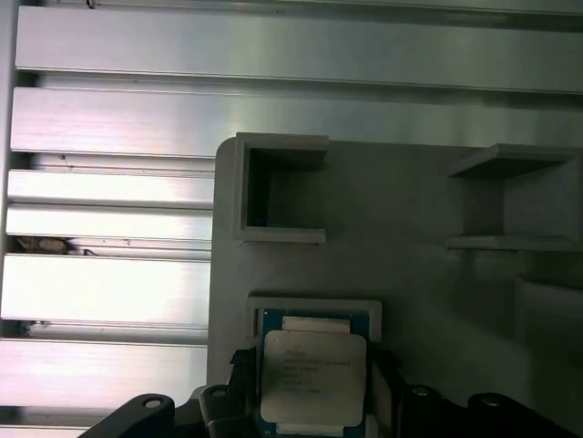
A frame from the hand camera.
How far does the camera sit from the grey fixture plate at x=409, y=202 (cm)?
16.6
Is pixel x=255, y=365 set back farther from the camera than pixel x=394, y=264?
no
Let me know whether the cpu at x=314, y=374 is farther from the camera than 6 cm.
yes
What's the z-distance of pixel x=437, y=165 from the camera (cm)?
16.6
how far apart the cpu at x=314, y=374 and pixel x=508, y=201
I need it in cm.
11.5
